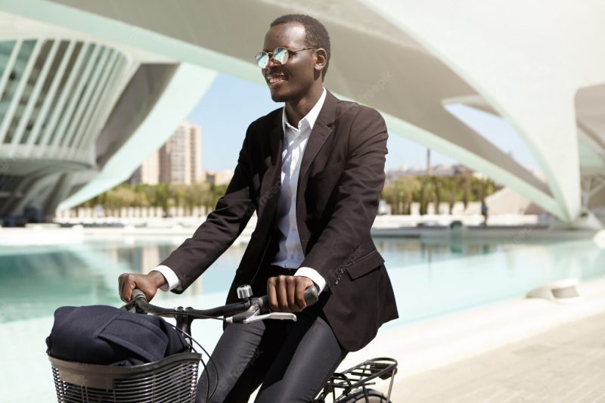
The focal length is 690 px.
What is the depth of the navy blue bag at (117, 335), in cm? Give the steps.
Edge pixels: (45, 343), (189, 344)
Real size ≈ 30.7 cm
Size in the image = √((189 − 45)² + (344 − 343)²) = 144 px
Depth = focal length × real size ÷ size in the image = 690 × 30.7 ÷ 144 = 147.1 cm
